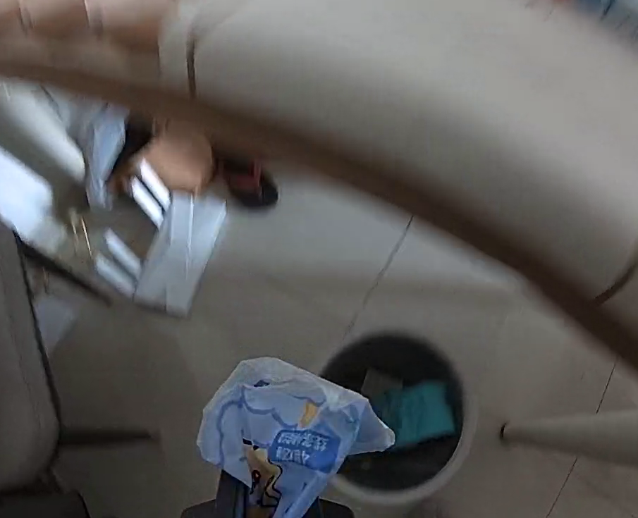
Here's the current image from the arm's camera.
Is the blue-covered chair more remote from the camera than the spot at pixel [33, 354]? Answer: no blue-covered chair in view
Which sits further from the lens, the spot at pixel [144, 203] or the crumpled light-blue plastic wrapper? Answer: spot at pixel [144, 203]
